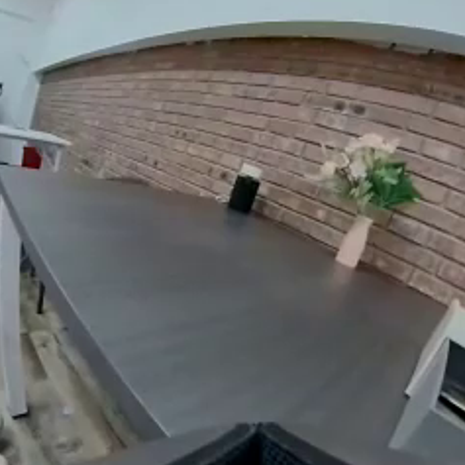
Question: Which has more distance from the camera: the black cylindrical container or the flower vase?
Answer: The black cylindrical container.

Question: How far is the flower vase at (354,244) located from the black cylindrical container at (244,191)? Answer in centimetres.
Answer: 41.6 centimetres.

